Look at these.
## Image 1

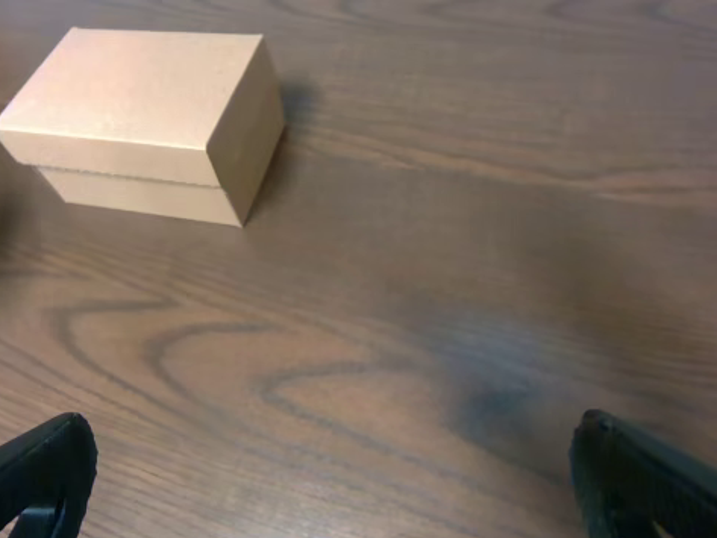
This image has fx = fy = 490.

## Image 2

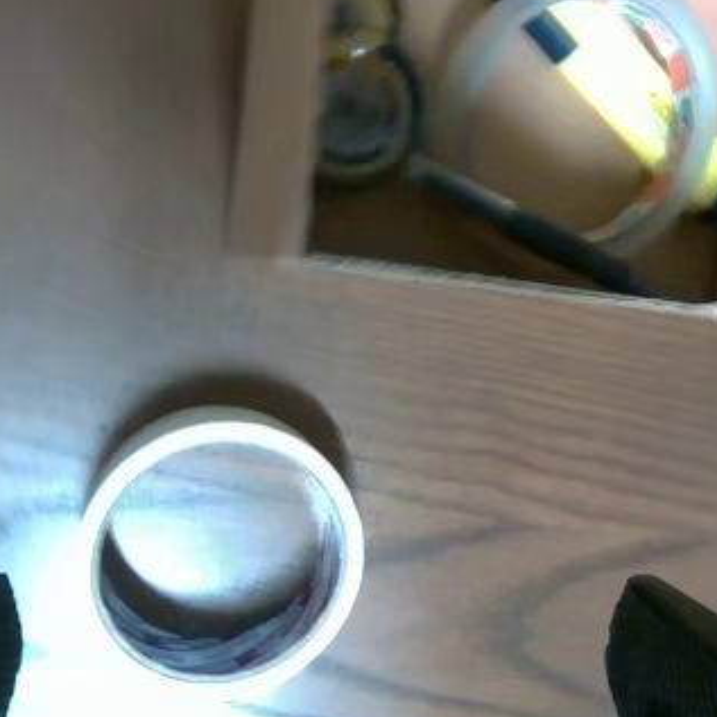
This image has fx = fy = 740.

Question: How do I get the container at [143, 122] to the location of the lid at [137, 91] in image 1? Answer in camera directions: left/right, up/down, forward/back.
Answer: left by 0.5 inches, then up by 1.2 inches, then forward by 0.8 inches

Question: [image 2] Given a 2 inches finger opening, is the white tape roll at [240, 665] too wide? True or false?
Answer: true

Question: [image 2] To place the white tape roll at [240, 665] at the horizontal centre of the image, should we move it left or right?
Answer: right

